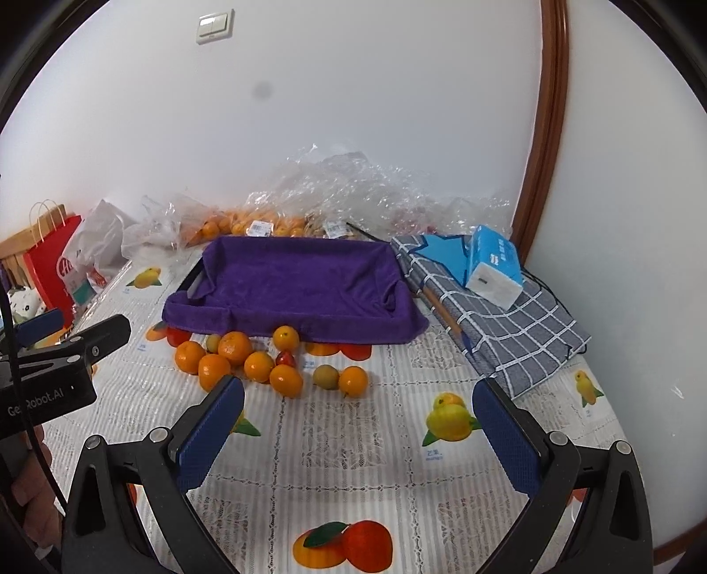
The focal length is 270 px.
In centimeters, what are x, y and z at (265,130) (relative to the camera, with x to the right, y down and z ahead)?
(-20.8, -38.2, 49.4)

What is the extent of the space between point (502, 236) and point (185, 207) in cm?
61.4

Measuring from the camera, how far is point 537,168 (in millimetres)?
518

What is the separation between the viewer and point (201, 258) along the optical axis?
40.9 cm

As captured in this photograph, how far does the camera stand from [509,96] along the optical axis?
441 millimetres

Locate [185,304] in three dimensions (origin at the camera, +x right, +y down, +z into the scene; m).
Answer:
(-0.245, 0.005, 0.329)

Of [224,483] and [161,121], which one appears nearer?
[224,483]

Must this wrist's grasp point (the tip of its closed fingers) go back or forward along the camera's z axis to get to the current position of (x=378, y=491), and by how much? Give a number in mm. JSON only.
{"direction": "forward", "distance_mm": 71}

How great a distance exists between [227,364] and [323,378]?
0.349 feet

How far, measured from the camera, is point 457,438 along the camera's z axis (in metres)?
0.24

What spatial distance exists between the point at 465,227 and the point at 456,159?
170mm

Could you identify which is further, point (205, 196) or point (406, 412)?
point (205, 196)

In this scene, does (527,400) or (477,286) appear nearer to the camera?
(527,400)

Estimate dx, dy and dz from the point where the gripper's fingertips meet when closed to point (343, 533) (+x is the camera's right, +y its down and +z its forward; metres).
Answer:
(-0.014, 0.159, 0.037)

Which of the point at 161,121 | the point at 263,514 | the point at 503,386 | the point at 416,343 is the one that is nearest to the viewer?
the point at 263,514

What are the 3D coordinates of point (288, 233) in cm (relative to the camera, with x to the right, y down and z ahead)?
(-14.0, -13.5, 51.9)

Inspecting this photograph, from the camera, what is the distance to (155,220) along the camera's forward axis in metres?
0.38

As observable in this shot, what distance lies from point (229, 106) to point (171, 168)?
0.728 ft

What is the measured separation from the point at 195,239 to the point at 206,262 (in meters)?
0.15

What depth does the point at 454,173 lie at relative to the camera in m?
0.57

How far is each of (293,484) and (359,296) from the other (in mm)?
279

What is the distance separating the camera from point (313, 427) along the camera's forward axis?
248 millimetres

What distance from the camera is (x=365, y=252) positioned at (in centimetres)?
48.4

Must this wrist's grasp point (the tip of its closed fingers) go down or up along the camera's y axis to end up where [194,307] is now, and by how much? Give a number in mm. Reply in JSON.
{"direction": "up", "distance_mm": 27}

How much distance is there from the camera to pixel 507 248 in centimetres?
43.5

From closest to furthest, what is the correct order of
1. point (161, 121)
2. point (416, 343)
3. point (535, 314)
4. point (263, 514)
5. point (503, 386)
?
1. point (263, 514)
2. point (503, 386)
3. point (416, 343)
4. point (535, 314)
5. point (161, 121)

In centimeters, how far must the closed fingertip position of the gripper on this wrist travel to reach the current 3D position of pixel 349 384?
15.0
